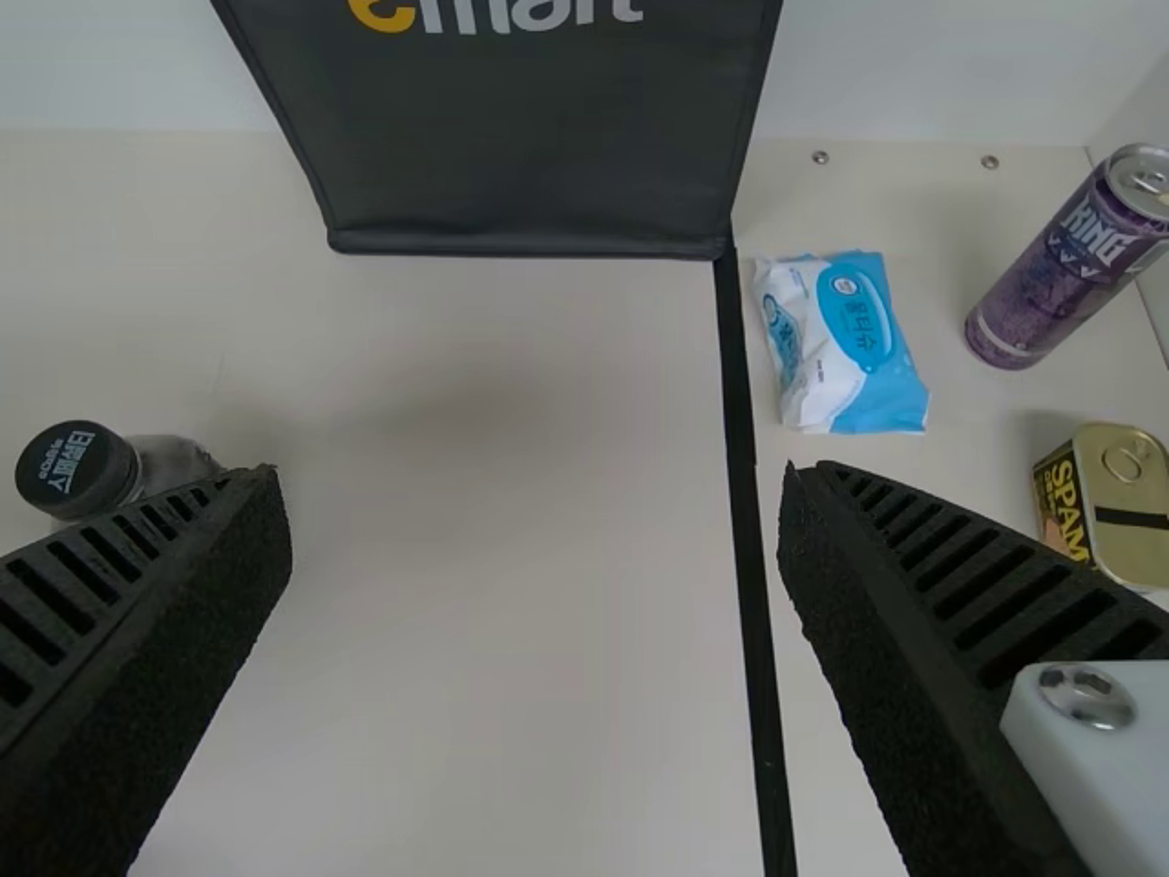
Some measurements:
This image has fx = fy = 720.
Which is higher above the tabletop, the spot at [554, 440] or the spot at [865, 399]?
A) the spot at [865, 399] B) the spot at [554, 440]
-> A)
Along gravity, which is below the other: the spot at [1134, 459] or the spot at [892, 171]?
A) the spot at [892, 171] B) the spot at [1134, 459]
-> A)
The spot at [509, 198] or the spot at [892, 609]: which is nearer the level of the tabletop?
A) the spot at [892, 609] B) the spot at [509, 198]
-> B)
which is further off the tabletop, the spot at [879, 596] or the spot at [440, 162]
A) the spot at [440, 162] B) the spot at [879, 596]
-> B)
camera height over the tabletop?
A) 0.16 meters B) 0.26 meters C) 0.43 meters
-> C)
